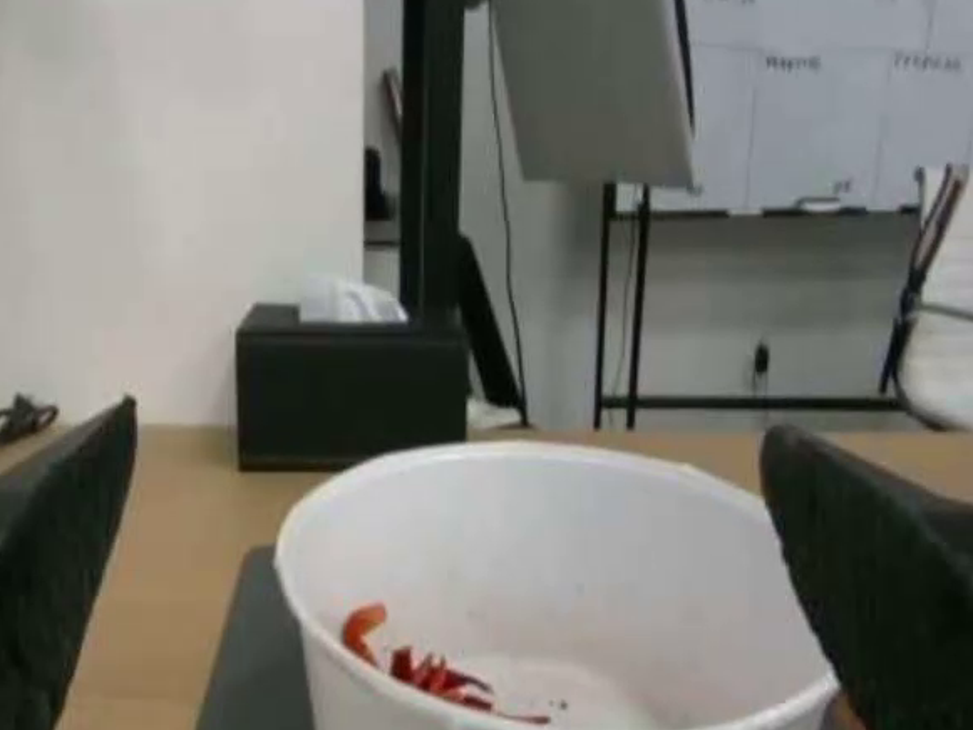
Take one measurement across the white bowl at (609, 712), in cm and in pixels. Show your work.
True size ≈ 16.4 cm
Edge pixels: (314, 712), (821, 712)
Size in the image = 821 - 314 = 507 px
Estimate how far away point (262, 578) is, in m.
0.537
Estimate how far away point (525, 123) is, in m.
2.034
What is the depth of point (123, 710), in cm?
42.0
